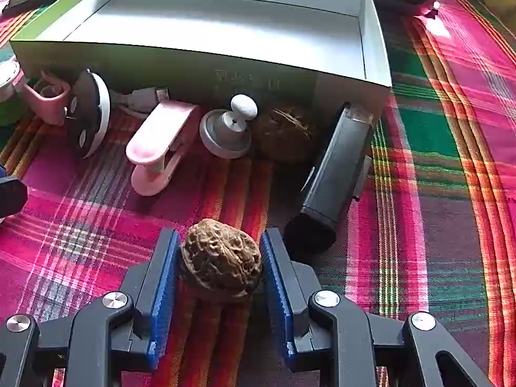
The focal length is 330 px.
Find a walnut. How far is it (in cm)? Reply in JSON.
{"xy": [220, 264], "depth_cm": 9.8}
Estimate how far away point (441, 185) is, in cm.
14.1
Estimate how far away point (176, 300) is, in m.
0.115
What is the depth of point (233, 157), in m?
0.150
